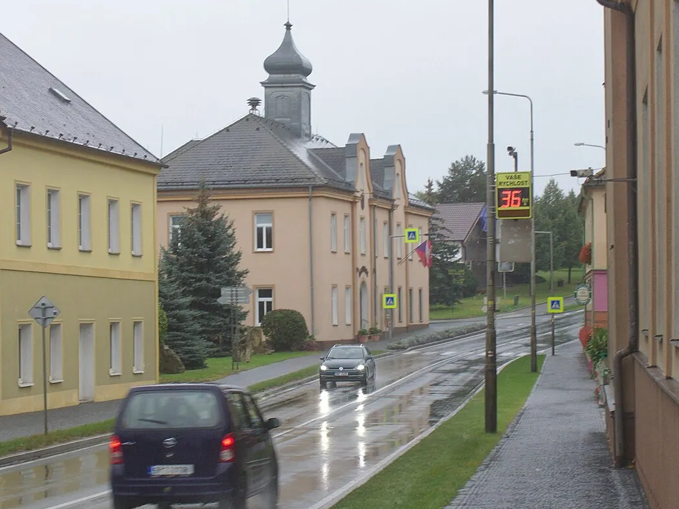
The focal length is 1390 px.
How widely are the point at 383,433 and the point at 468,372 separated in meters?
23.1

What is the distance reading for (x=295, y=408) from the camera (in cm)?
3808

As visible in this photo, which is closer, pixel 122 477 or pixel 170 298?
pixel 122 477

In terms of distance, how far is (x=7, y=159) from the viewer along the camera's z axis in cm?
3452

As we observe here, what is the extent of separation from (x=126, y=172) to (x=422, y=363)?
20116 millimetres

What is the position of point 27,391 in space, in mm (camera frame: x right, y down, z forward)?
(-8023, 3531, 35322)

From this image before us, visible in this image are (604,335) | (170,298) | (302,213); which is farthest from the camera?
(302,213)

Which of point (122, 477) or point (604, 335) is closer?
point (122, 477)

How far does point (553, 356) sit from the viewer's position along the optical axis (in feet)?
198

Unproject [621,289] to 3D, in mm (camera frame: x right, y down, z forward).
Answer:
(3835, 468, 19147)

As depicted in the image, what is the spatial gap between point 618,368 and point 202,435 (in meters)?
5.61

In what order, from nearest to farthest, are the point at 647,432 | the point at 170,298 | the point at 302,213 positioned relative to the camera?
the point at 647,432, the point at 170,298, the point at 302,213

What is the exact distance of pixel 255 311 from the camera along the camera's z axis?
6947cm

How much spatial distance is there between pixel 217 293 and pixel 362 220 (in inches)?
889

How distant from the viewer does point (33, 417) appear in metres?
33.5

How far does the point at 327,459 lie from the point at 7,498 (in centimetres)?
696

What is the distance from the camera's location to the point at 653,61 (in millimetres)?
12573

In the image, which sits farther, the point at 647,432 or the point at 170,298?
the point at 170,298

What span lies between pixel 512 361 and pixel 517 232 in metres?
30.6

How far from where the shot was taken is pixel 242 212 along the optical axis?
230ft

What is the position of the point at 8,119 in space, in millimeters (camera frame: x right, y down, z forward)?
(-8376, -3409, 34655)

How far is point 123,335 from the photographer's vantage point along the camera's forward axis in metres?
41.5

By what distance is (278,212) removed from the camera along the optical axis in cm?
6941
